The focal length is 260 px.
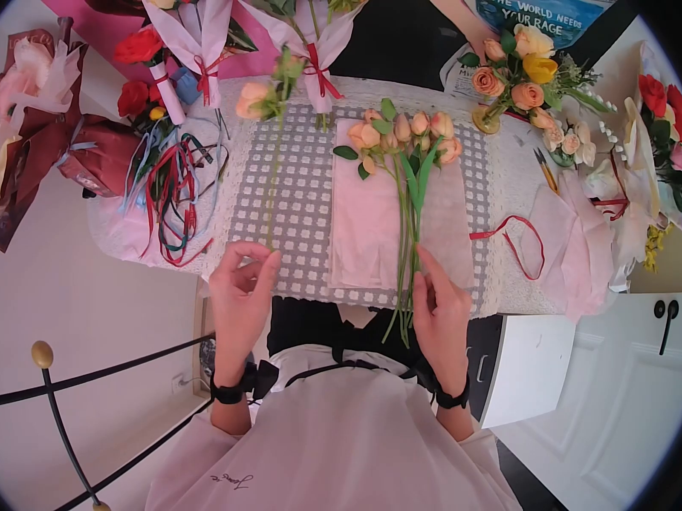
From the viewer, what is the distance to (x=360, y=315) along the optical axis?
788 mm

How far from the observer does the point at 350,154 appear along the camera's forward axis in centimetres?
37.3

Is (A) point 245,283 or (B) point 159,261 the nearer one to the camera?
(A) point 245,283

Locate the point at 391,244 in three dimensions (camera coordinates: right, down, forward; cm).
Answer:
(7.2, -1.5, 36.8)

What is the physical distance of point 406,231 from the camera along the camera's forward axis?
0.367m

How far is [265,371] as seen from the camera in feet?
1.056

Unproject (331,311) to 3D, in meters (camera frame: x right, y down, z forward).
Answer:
(-0.028, 0.169, 0.782)

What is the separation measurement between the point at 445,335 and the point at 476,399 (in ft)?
2.398

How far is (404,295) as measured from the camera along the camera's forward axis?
363 millimetres

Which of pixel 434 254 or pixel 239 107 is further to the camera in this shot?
pixel 434 254

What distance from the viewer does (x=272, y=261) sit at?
28.7cm

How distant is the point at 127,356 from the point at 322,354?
71.21 inches

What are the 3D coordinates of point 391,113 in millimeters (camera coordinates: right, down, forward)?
(76, -204, 332)

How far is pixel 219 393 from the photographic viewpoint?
0.281m

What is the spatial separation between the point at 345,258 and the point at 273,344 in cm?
46.1

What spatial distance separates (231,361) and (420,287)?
25.1 cm

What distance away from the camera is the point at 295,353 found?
23.63 inches

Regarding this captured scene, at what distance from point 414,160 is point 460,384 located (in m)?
0.326

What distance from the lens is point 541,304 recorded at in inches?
14.34

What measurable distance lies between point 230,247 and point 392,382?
0.418 metres
